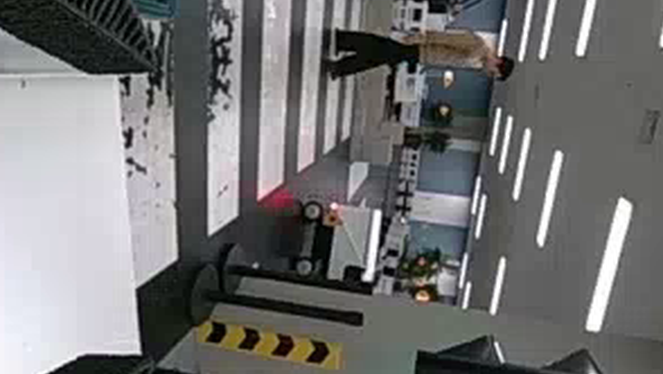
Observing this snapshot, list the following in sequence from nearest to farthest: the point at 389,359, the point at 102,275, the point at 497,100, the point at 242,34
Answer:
the point at 102,275 → the point at 389,359 → the point at 242,34 → the point at 497,100

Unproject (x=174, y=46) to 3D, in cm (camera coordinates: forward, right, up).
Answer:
(211.9, -66.5, 59.8)

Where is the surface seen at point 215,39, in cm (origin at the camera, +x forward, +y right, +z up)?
(247.7, -57.5, 73.2)

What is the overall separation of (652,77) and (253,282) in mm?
3382

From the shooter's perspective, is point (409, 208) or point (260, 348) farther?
point (409, 208)

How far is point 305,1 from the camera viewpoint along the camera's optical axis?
3.828 metres

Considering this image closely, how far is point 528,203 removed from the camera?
24.660ft

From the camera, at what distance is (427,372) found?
1.686 m

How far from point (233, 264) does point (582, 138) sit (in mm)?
4196

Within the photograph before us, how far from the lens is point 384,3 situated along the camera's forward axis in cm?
726.3

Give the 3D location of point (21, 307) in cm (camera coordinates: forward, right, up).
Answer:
(48.2, -30.9, -12.1)

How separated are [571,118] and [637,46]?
174.4 cm

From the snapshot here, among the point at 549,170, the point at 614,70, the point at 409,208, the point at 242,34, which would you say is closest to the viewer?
the point at 242,34

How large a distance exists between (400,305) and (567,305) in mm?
2820

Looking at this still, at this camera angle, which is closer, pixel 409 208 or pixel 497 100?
pixel 497 100

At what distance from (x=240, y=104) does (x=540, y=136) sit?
5892mm

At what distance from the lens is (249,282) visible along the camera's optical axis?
326.2cm

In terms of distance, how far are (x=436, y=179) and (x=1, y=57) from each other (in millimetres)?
14672

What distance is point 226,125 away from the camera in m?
2.713

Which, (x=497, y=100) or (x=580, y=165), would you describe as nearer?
(x=580, y=165)

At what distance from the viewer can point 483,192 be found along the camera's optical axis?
12732 mm

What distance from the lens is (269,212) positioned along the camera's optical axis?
3627mm

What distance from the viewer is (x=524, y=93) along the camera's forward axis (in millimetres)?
9191
